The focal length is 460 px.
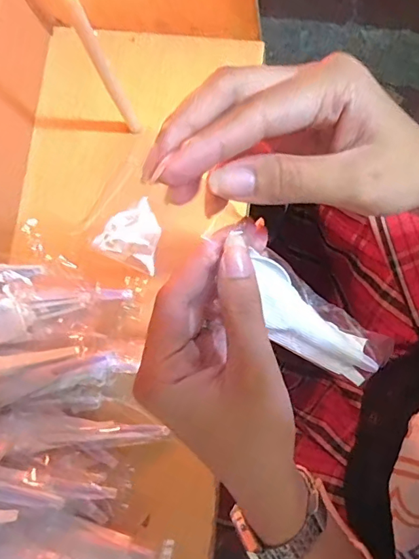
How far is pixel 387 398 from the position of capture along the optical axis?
1.249 feet

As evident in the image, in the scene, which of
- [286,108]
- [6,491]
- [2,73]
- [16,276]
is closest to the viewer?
[286,108]

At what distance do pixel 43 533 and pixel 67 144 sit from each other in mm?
354

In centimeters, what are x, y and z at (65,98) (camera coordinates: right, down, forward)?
(-13.2, -17.6, 52.8)

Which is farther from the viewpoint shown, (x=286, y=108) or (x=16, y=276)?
(x=16, y=276)

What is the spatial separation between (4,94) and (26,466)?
1.076 ft

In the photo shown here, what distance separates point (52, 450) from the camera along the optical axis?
39.7 cm

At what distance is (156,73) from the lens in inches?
20.13

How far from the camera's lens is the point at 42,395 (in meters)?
0.404

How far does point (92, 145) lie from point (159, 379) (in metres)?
0.360

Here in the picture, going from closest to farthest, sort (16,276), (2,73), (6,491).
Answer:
(6,491) < (16,276) < (2,73)

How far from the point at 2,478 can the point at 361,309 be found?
383mm

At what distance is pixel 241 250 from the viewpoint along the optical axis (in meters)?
0.215

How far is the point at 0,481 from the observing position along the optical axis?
0.371 m

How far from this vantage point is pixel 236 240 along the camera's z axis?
0.708 feet

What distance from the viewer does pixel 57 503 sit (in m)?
0.364

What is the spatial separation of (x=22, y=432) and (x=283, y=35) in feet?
3.572

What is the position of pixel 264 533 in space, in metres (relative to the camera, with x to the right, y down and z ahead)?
(0.029, 0.131, 0.224)

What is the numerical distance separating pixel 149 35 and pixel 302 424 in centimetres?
44.3

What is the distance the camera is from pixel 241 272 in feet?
0.700

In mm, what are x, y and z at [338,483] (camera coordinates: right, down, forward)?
(132, 209, 432)

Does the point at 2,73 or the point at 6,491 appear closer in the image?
the point at 6,491
